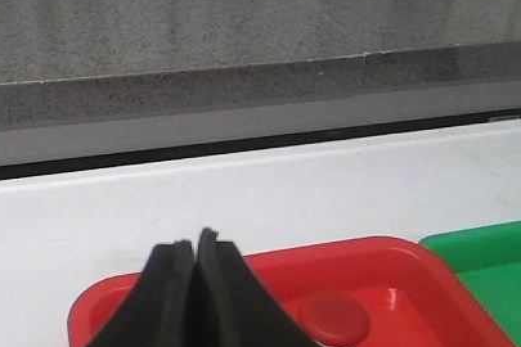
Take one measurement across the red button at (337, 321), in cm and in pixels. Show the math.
Physical span: about 3.4 cm
Opposite edges: (312, 296), (358, 342)
Span in pixels = sqrt((358 - 312)^2 + (342 - 296)^2) = 65 px
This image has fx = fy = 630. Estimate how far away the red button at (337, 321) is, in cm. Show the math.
Depth = focal length * physical span / span in pixels = 630 * 3.4 / 65 = 33.0 cm
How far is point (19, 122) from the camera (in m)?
0.542
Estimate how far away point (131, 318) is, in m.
0.090
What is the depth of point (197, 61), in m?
0.565
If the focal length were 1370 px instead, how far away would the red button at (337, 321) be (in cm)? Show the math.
Depth = focal length * physical span / span in pixels = 1370 * 3.4 / 65 = 71.7 cm
